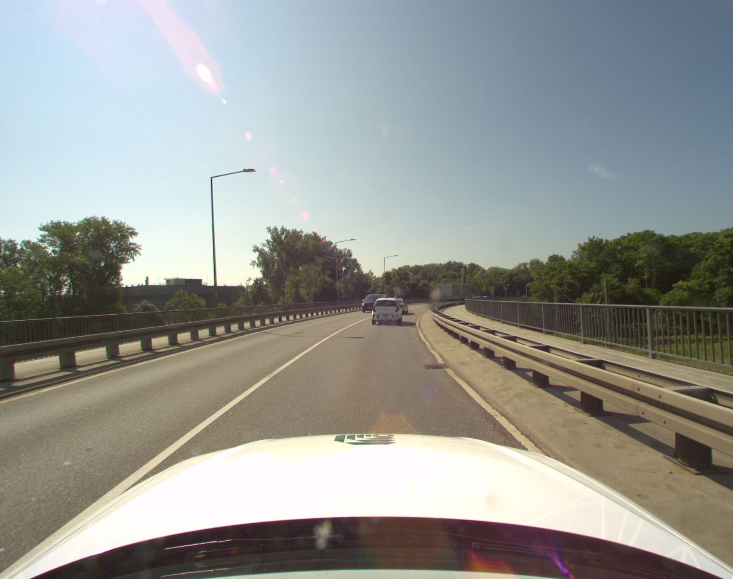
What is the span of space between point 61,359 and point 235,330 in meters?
7.70

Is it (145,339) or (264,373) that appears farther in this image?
(145,339)

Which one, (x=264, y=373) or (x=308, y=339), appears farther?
(x=308, y=339)

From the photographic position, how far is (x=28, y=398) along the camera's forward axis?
5.60 meters

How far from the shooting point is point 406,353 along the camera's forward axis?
9.80 meters

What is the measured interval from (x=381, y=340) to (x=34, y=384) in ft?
29.6

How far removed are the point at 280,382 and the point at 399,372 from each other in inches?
92.4

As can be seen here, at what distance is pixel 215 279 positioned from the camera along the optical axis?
20582 millimetres

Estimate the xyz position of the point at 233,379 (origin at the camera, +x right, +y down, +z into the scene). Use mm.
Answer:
(-2522, 1687, 6842)

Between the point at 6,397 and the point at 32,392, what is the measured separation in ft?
1.09

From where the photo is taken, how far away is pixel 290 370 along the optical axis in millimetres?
7477

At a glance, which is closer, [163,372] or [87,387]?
[87,387]

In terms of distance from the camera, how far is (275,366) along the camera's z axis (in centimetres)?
796

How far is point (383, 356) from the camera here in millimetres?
9254

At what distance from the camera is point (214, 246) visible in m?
20.7

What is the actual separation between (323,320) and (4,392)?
19.1 m

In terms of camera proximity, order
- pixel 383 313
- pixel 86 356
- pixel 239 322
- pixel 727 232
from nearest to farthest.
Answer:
pixel 86 356
pixel 239 322
pixel 383 313
pixel 727 232

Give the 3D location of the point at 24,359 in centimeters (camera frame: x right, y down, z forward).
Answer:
(-631, 128, 658)

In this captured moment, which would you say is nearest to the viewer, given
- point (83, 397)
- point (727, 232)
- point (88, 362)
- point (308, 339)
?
point (83, 397)

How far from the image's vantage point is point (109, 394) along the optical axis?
5729 millimetres

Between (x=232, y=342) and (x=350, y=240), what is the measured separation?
1350 inches

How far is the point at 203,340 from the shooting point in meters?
12.9

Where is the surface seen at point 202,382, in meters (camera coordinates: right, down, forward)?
(-3.00, 1.68, 6.55)
